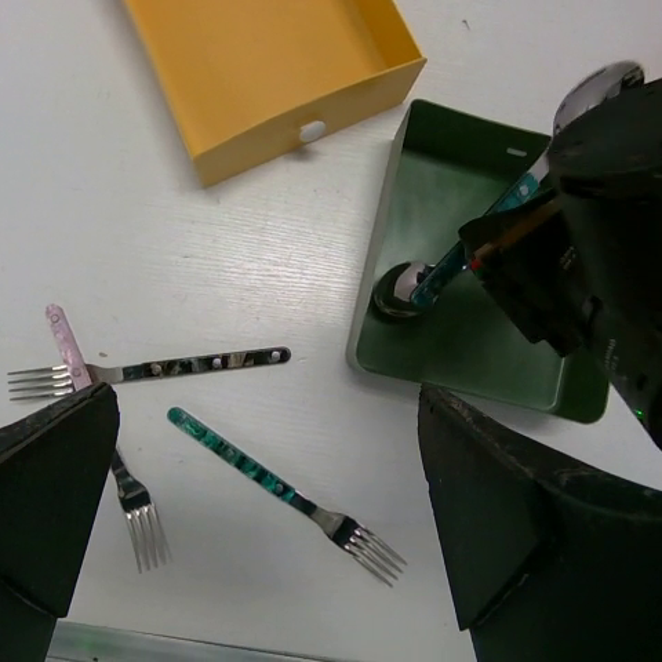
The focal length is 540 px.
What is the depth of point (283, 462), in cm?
42.6
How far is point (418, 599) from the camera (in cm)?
42.2
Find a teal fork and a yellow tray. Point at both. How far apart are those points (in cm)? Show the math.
Teal fork: pixel (254, 469), depth ≈ 41.8 cm
Yellow tray: pixel (268, 69), depth ≈ 44.5 cm
Gap in the image plane ≈ 32.4 cm
Depth gap = 44.5 - 41.8 = 2.7 cm
Total distance = √(gap in the image plane² + depth gap²) = √(32.4² + 2.7²) = 32.5 cm
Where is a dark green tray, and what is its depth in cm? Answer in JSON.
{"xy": [461, 352], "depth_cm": 43.6}
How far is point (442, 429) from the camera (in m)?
0.126
